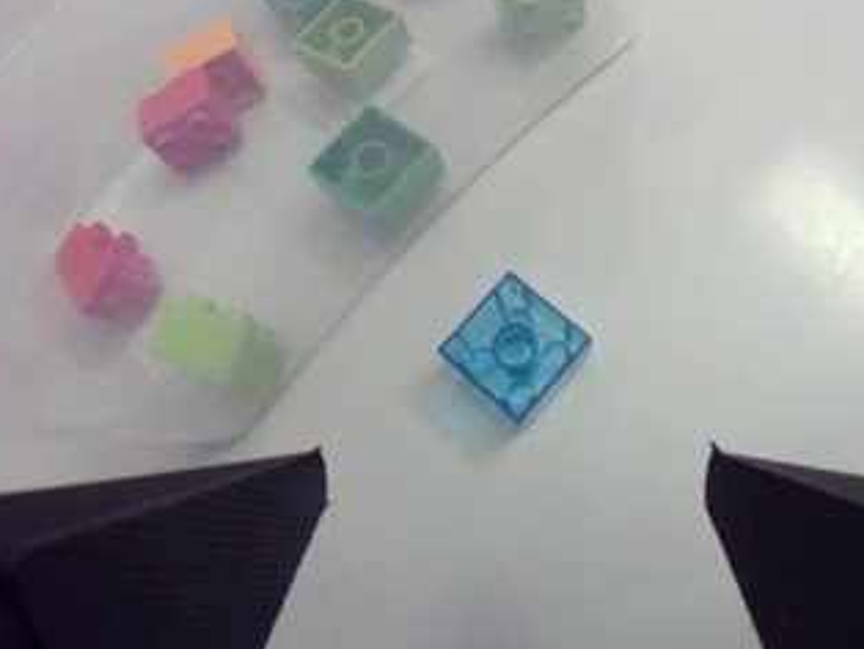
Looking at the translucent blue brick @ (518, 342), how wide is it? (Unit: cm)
3.1 cm

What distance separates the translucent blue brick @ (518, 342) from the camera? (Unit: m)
0.177 m

